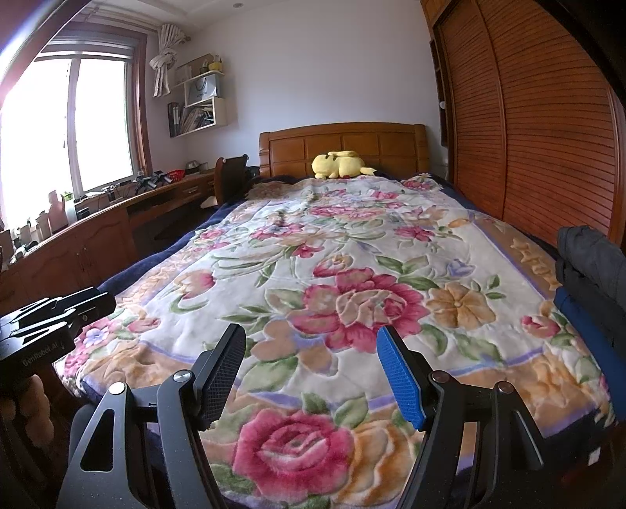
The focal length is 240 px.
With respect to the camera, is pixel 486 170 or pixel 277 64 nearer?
pixel 486 170

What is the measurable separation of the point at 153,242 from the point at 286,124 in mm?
1494

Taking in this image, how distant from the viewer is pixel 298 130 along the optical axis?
187.4cm

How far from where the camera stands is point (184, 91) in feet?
5.359

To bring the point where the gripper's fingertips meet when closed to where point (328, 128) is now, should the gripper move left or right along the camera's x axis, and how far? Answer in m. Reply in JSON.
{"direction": "right", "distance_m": 0.149}

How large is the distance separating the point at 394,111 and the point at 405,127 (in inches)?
7.25

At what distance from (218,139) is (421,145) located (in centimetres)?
185.2

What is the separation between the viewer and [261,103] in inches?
71.51

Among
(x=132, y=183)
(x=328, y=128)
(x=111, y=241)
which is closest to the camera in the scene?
(x=111, y=241)

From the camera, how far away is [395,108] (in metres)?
1.708

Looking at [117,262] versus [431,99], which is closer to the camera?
[117,262]

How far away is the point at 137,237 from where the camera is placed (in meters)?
1.353

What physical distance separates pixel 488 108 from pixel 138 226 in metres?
2.073

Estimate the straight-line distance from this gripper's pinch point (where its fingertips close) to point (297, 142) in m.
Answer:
2.101

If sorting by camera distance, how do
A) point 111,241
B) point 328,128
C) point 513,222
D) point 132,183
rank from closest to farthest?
1. point 513,222
2. point 111,241
3. point 132,183
4. point 328,128

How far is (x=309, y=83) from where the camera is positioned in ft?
5.587

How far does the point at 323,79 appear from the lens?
5.491 ft

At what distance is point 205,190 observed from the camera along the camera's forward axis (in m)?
1.483

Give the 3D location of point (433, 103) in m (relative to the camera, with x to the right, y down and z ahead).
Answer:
(1.117, -1.474, 1.613)

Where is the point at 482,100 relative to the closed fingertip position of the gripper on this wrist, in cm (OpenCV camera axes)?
(73.4, -74.1, 51.4)

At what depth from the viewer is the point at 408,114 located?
1.709 meters

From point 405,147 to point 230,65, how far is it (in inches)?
72.62

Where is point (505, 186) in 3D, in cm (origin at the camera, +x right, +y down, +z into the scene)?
(74.0, -30.0, 65.7)

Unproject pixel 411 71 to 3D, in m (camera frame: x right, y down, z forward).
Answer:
(0.913, -1.759, 1.501)

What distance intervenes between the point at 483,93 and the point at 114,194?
239.2 centimetres
